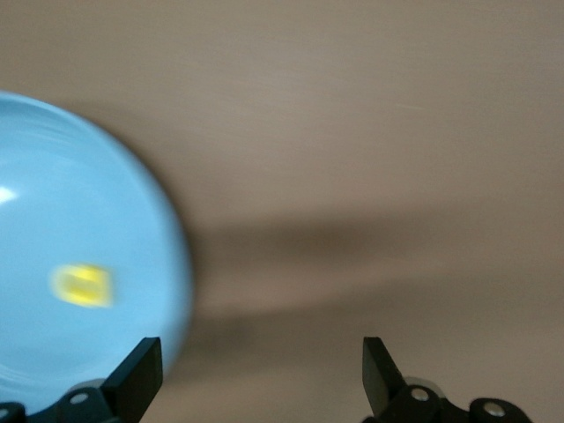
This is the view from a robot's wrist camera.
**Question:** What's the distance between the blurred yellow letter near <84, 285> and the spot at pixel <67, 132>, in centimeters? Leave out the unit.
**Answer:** 9.1

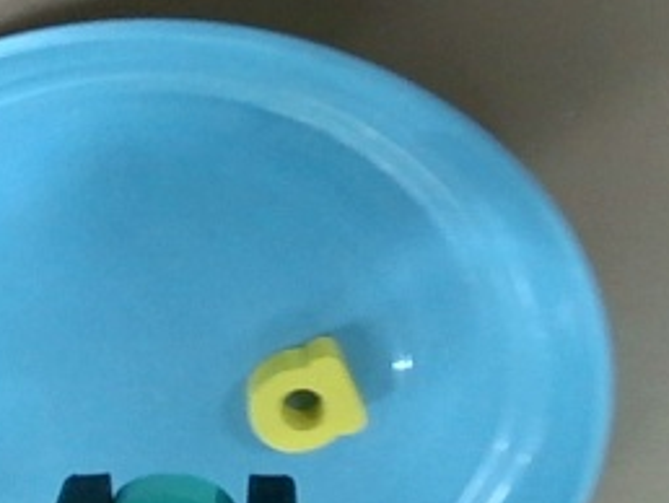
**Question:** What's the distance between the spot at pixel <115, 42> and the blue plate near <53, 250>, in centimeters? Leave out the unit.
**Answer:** 5.6

